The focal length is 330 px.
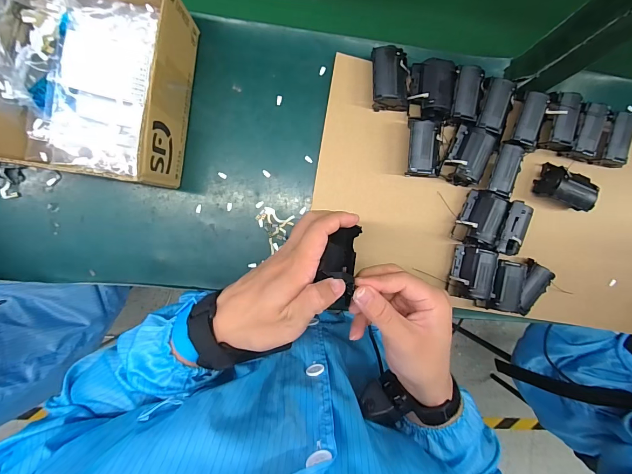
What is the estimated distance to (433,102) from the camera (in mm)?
392

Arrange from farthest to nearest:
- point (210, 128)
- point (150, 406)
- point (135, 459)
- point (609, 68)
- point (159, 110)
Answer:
point (609, 68) > point (210, 128) > point (159, 110) > point (150, 406) > point (135, 459)

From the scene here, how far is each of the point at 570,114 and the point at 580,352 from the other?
455mm

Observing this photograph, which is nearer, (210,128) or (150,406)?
(150,406)

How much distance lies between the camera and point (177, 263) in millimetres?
438

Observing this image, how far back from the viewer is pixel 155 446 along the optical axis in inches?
9.44

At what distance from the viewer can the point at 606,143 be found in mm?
403

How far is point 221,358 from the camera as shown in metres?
0.284

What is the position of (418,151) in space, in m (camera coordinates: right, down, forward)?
(0.127, -0.105, 0.396)

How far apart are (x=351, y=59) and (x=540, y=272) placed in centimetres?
36.8

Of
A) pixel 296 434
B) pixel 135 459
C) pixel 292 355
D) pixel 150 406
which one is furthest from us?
pixel 292 355

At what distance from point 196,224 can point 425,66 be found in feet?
1.147

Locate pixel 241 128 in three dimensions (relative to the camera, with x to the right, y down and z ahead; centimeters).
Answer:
(-9.2, -13.9, 43.1)

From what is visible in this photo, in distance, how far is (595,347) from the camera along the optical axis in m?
0.571

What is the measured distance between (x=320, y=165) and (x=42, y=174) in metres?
0.335

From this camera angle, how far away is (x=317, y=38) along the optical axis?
0.423 m

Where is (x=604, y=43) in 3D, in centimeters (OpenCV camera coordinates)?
(28.5, -19.1, 30.2)

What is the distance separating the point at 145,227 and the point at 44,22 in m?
0.226

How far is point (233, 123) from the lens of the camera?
0.430m

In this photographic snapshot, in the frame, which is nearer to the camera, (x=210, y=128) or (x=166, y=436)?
(x=166, y=436)

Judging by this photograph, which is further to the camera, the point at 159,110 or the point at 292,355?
the point at 292,355

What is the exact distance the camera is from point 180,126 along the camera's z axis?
15.98 inches

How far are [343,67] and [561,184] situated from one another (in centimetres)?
31.6
